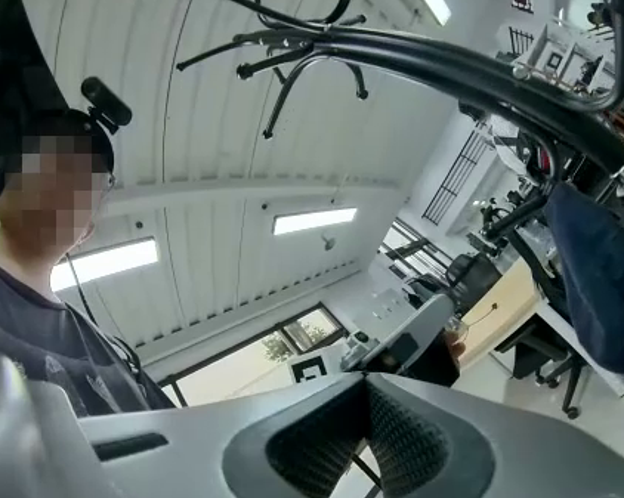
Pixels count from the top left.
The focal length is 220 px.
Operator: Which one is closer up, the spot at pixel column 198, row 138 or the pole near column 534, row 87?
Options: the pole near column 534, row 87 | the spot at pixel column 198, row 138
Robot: the pole near column 534, row 87
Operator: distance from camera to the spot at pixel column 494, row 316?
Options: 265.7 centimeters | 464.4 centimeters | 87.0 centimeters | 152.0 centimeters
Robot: 87.0 centimeters
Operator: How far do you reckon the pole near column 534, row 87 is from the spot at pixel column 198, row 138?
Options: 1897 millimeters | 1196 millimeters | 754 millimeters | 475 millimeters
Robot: 1897 millimeters
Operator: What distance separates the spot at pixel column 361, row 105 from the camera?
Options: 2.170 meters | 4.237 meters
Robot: 2.170 meters
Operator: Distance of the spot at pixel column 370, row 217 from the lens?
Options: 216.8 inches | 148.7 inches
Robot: 148.7 inches
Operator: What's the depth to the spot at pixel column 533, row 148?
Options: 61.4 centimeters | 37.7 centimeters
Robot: 61.4 centimeters
